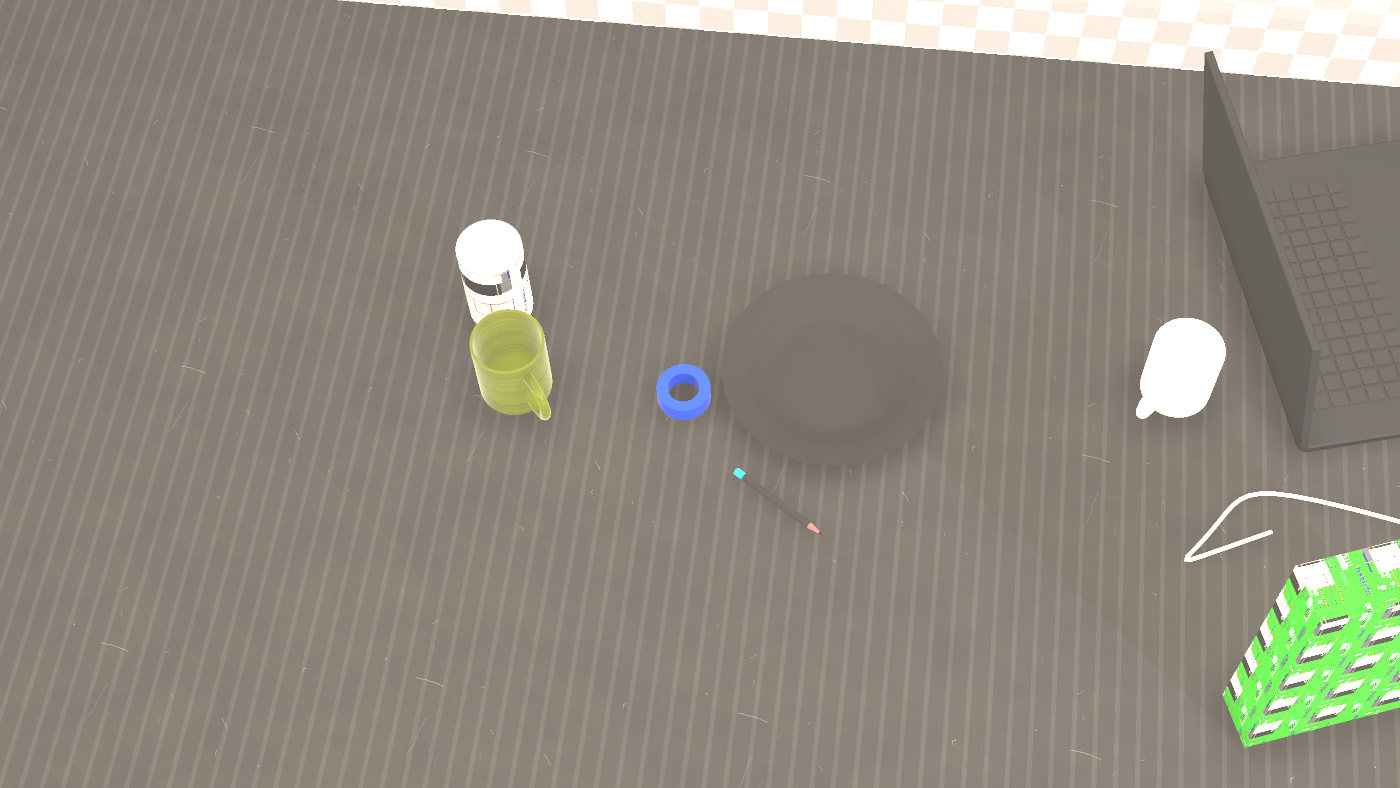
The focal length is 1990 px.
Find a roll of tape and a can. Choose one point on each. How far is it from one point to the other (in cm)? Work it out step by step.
Roll of tape: pixel (679, 377), depth ≈ 201.4 cm
Can: pixel (493, 269), depth ≈ 195.3 cm
Difference across the image ≈ 21.0 cm
Depth difference = 201.4 − 195.3 = 6.1 cm
Total distance = √(difference across the image² + depth difference²) = √(21.0² + 6.1²) = 21.9 cm
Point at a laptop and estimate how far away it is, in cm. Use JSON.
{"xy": [1331, 268], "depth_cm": 205.5}
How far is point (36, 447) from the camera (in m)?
2.009
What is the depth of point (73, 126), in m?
2.204
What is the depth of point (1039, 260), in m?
2.085
